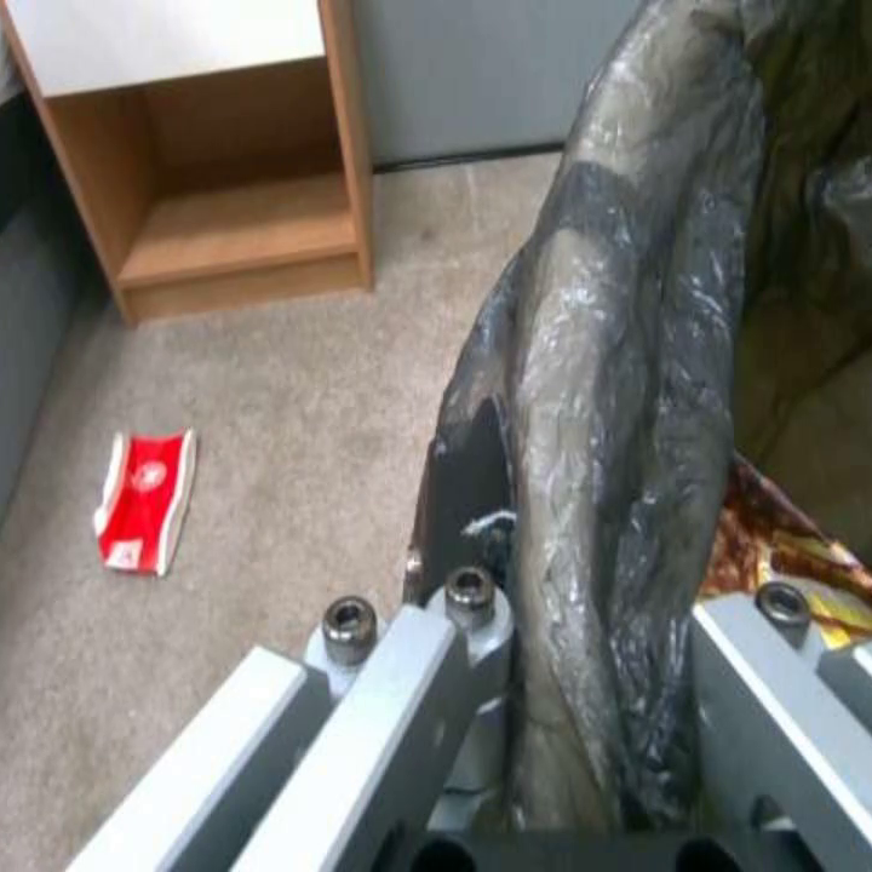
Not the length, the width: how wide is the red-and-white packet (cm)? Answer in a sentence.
My estimate is 10.4cm.

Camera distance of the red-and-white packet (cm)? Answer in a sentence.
The red-and-white packet sits about 68.8cm away.

